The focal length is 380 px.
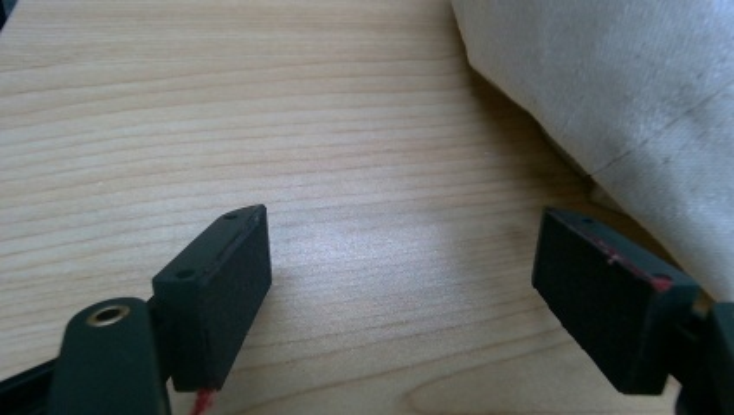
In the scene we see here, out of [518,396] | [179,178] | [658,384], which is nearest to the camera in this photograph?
[658,384]

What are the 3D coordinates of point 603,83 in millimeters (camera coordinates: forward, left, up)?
(80, -51, 26)

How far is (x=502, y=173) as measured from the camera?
0.433 feet

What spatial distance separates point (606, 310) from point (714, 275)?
0.032 m

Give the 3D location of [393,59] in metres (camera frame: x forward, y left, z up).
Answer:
(0.156, -0.012, 0.061)

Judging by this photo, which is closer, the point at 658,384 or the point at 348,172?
the point at 658,384

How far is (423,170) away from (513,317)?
5.4cm

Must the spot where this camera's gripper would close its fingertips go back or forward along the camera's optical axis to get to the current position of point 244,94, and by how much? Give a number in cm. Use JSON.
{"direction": "forward", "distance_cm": 2.6}

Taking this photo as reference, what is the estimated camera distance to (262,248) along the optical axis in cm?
8.7

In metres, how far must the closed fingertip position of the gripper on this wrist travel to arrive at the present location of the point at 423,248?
0.010

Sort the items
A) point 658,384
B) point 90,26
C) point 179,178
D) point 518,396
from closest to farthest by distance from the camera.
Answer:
point 658,384 → point 518,396 → point 179,178 → point 90,26

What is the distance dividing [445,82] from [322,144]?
60 millimetres

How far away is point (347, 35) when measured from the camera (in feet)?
0.532

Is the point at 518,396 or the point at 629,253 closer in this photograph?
the point at 629,253

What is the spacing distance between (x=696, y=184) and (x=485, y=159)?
0.065 meters

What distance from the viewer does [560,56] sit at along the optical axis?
0.285ft

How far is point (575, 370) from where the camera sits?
3.92 inches

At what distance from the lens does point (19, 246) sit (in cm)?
10.2

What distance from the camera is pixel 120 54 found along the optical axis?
0.472ft

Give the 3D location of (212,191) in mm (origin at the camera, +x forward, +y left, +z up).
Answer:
(117, 48, 5)

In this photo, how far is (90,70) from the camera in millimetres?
138

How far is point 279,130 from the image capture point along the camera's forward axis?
0.431ft

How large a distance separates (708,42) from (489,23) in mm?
54

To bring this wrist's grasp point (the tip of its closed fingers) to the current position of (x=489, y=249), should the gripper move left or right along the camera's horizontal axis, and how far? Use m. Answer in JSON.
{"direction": "right", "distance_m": 0.028}

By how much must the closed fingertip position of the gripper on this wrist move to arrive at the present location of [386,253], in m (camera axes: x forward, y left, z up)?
(0.001, 0.004, -0.007)

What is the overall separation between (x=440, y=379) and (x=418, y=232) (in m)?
0.042

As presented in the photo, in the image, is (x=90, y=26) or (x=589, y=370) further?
(x=90, y=26)
